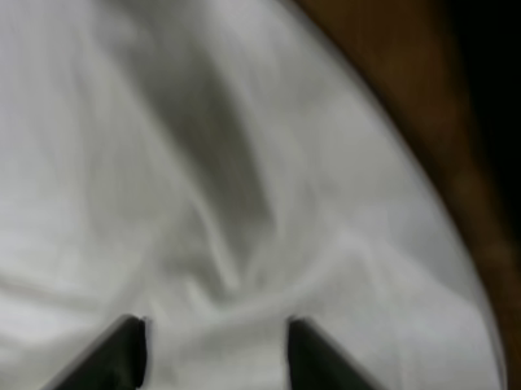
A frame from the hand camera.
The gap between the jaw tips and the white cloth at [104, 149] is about 9.6 cm.
